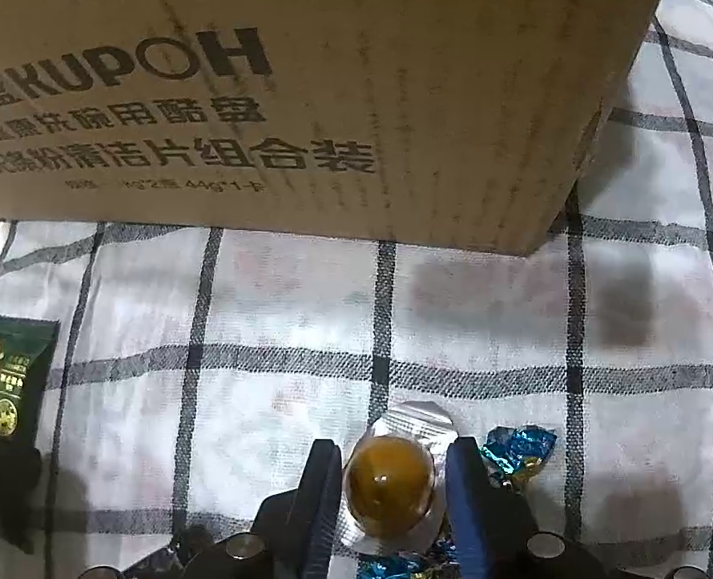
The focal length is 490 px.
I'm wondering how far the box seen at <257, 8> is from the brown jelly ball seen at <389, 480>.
That's roughly 108 millimetres.
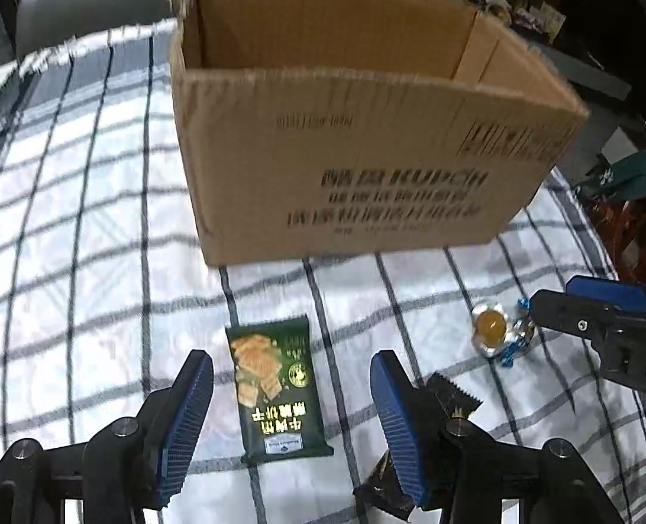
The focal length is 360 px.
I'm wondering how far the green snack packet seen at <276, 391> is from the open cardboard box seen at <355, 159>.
That's roughly 134 millimetres.
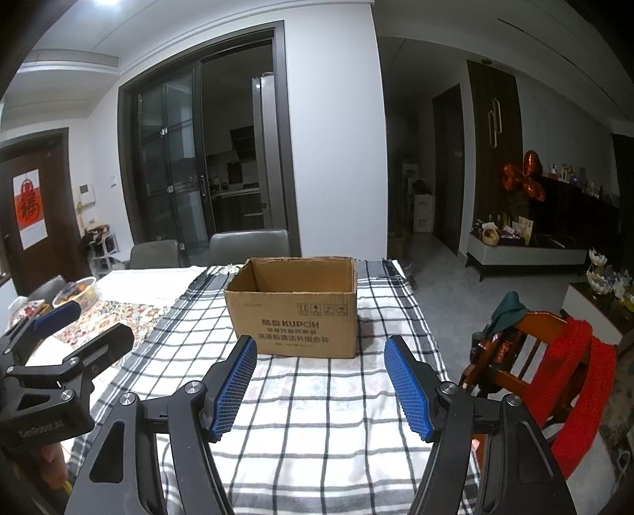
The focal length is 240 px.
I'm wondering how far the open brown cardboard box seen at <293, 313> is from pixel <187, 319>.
That's roughly 372 millimetres.
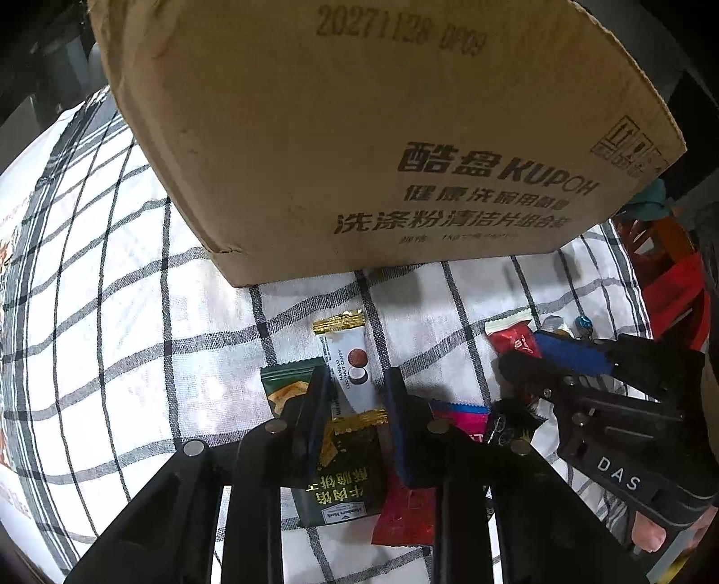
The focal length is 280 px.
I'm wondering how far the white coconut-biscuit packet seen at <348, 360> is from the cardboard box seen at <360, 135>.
That's roughly 97 millimetres.
